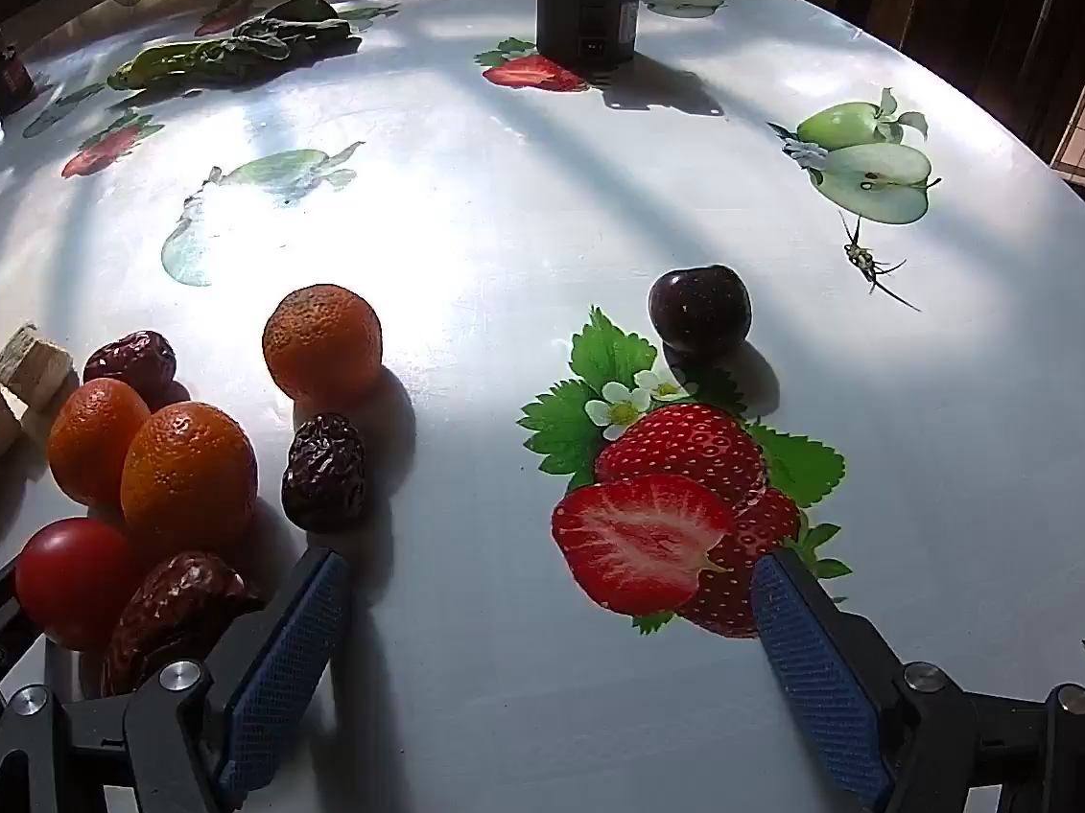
Question: Is it false that the tomato located at x=80, y=569 sits right of the photo's centre?
[1] no
[2] yes
Answer: 2

Question: Would the tomato located at x=80, y=569 need a longer hook than the dark cherry located at x=698, y=310 to pull it in to the camera?
[1] no
[2] yes
Answer: 1

Question: If a line-scan sensor read this frame column by column starting from the right edge, which would it capture first, the tomato located at x=80, y=569 or the dark cherry located at x=698, y=310?
[1] the dark cherry
[2] the tomato
Answer: 1

Question: Moving straight at a fixed speed, which of the dark cherry located at x=698, y=310 or the tomato located at x=80, y=569 would take the camera more seconds to touch?
[1] the tomato
[2] the dark cherry
Answer: 2

